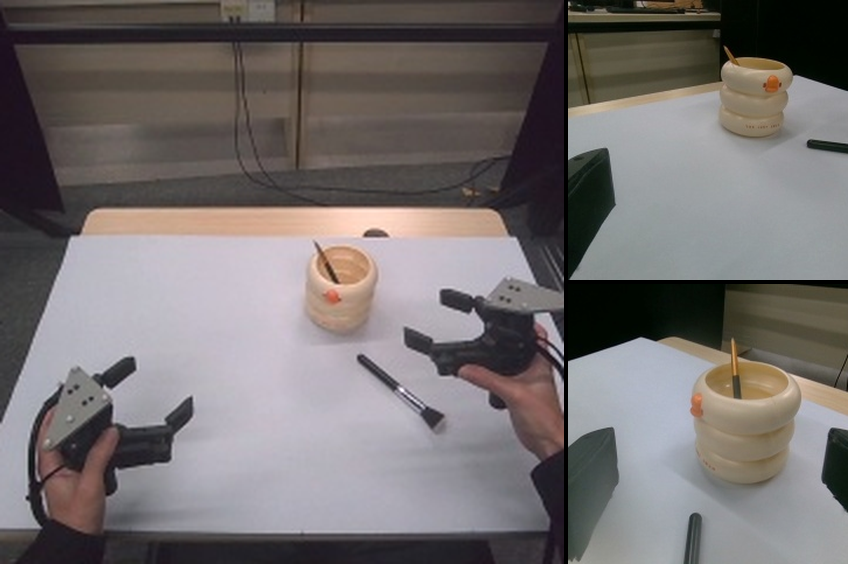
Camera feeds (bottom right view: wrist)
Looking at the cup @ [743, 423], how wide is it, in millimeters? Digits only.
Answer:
92
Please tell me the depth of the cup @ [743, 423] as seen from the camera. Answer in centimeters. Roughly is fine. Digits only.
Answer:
21
